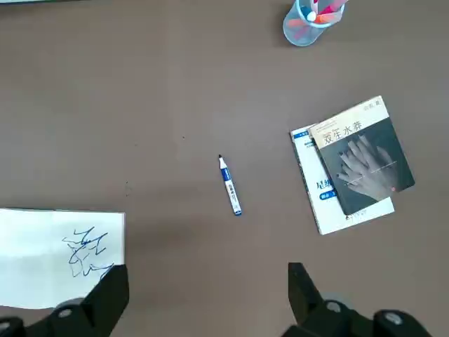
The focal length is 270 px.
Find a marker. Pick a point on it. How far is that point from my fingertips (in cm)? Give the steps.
Where the fingertips would meet: pixel (210, 265), depth ≈ 15.6 cm
Marker: pixel (231, 185), depth ≈ 58.1 cm
Forward = object depth - fingertip depth = 58.1 - 15.6 = 42.5 cm
Right of the fingertips ≈ 2.1 cm
Down from the fingertips ≈ -2.1 cm
Straight-line distance = sqrt(forward^2 + right^2 + down^2) = sqrt(42.5^2 + 2.1^2 + (-2.1)^2) = 42.6 cm
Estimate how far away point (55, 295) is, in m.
0.583
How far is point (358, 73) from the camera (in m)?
0.592
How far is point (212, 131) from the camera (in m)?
0.586
